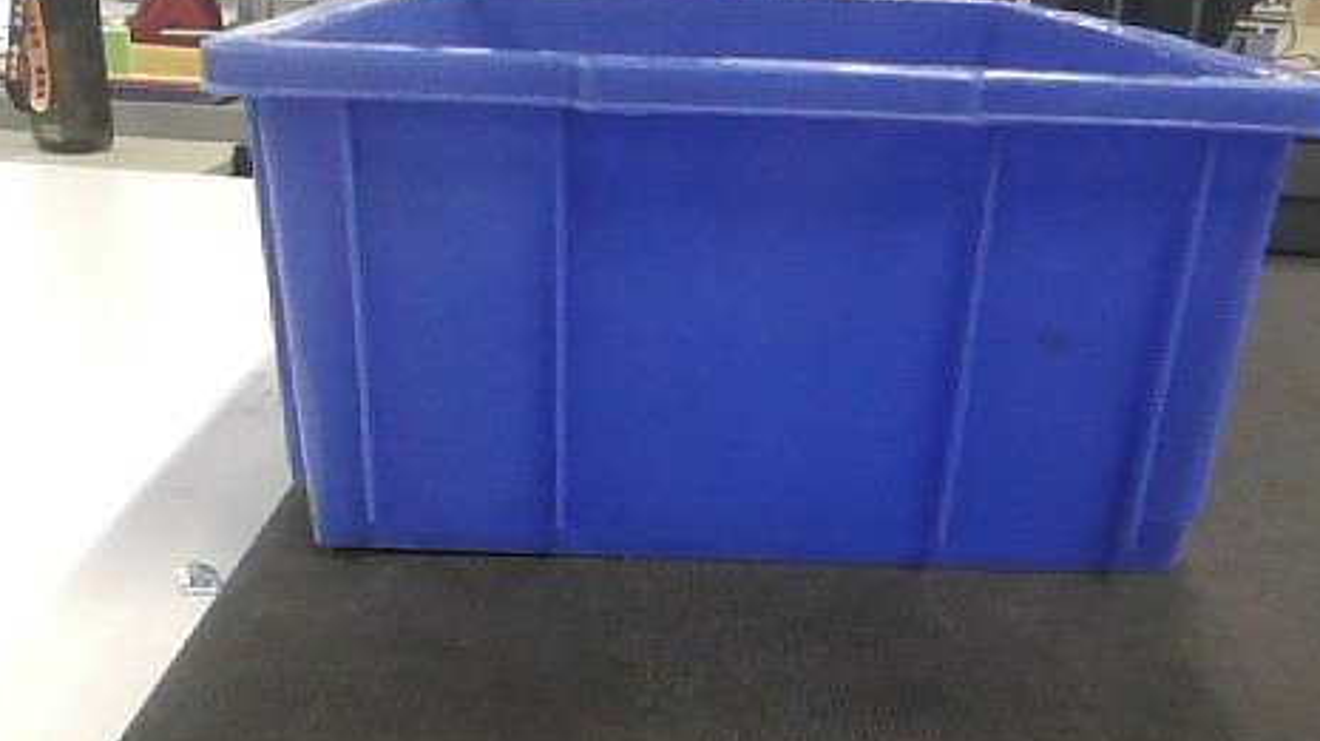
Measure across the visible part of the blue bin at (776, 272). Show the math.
Real size ~ 32.4 cm
Opposite edges: (264, 257), (1257, 288)
Size in pixels = sqrt((1257 - 264)**2 + (288 - 257)**2) = 993 px
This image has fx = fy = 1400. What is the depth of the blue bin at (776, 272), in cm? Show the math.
Depth = focal length * real size / size in pixels = 1400 * 32.4 / 993 = 45.7 cm
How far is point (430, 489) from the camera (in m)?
0.492
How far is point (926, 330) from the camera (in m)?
0.465
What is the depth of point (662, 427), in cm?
48.1
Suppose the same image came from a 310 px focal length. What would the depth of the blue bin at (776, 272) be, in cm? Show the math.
Depth = focal length * real size / size in pixels = 310 * 32.4 / 993 = 10.1 cm
